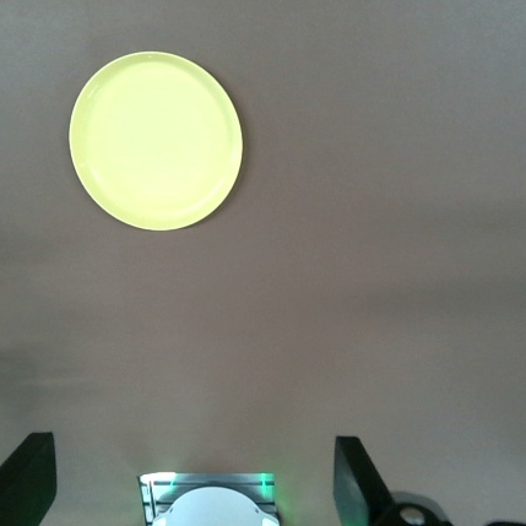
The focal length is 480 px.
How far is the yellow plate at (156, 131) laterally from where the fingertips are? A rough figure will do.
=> Left by 67 mm.
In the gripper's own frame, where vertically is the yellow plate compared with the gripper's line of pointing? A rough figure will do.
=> Up by 173 mm.
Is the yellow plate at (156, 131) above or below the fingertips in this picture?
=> Above.
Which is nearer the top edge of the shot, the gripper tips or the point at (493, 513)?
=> The gripper tips.
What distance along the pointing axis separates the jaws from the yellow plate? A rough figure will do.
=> 373 mm.
